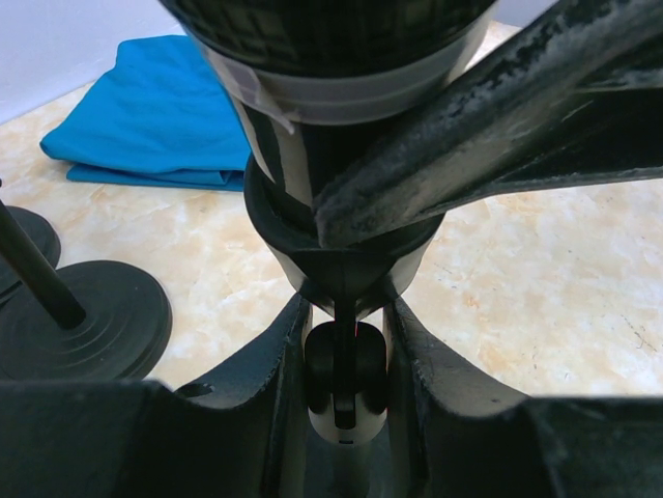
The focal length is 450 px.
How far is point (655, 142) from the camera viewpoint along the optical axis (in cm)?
7.2

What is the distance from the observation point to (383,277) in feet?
0.328

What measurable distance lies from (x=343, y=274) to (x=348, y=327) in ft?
0.065

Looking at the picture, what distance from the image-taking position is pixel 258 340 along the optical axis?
10.6 cm

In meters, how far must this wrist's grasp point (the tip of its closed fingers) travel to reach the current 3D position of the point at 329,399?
0.040

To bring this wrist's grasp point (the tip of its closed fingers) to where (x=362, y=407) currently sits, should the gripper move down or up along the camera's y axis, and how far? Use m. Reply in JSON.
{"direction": "down", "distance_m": 0.022}

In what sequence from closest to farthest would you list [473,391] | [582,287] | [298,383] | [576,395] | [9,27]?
[473,391]
[298,383]
[576,395]
[582,287]
[9,27]

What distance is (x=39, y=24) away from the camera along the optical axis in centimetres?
50.2

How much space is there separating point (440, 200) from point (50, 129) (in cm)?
51.7

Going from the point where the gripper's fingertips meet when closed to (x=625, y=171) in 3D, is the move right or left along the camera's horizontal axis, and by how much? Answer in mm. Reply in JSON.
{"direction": "right", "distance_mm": 44}

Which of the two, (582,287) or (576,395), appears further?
(582,287)

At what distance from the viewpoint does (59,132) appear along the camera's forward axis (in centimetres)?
41.2

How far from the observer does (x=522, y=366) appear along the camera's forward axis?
0.949 ft

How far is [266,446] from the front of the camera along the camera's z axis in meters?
0.061

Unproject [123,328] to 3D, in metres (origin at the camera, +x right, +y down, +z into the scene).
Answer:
(-0.133, 0.051, 0.291)

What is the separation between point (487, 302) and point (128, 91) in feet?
1.371

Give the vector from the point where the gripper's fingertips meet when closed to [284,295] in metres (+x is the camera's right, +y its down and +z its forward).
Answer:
(-0.040, 0.014, 0.180)

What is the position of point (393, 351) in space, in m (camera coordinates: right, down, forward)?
(0.016, 0.026, 0.115)

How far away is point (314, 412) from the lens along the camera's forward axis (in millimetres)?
120

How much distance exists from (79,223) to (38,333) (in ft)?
0.395

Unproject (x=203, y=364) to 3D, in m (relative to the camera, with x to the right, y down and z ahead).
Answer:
(-0.082, 0.075, 0.292)

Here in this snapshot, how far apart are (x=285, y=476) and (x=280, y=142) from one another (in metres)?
0.058

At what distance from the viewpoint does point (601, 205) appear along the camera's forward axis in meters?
0.394

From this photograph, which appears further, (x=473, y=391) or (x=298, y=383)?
(x=298, y=383)

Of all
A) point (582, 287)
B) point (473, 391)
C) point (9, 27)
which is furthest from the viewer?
point (9, 27)

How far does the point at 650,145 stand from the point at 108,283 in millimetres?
323
